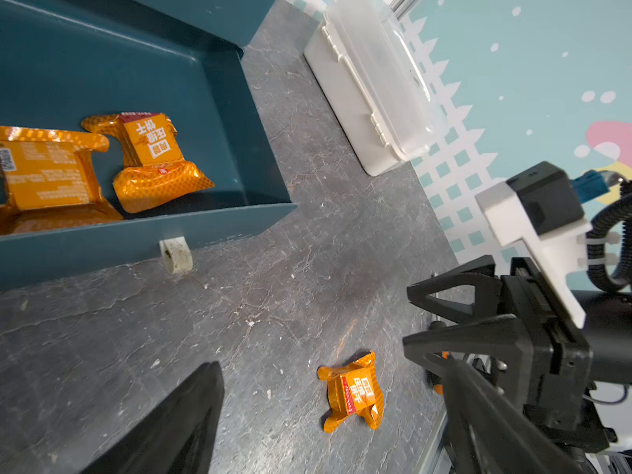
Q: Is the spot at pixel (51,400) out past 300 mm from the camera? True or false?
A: False.
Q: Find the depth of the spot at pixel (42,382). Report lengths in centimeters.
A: Estimated at 15 cm.
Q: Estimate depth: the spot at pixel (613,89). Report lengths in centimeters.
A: I'd estimate 44 cm.
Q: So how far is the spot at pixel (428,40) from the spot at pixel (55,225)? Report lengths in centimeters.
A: About 79 cm apart.
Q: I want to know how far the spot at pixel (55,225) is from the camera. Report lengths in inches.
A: Roughly 6 in.
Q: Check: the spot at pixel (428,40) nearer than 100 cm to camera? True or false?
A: True.
